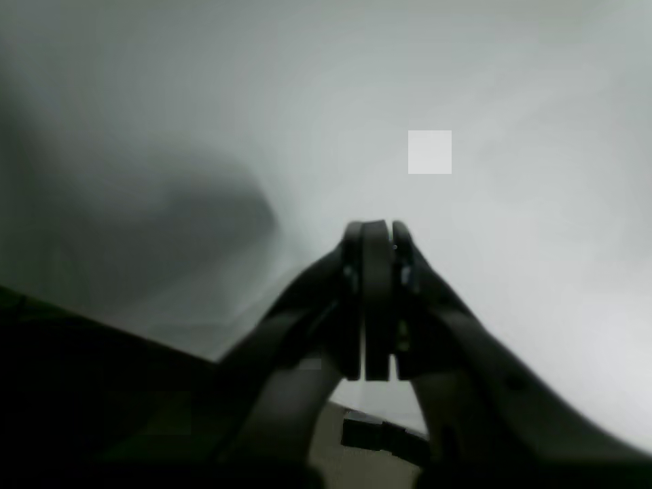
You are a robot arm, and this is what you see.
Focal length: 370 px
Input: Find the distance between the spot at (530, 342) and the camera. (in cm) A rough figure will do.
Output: 16
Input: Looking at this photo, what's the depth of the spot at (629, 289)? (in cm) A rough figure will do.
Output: 15
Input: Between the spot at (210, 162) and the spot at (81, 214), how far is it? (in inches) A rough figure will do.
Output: 3
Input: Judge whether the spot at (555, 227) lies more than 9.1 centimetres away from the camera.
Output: Yes
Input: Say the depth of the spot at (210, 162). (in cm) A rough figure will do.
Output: 21
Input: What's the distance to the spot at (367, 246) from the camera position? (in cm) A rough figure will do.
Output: 10
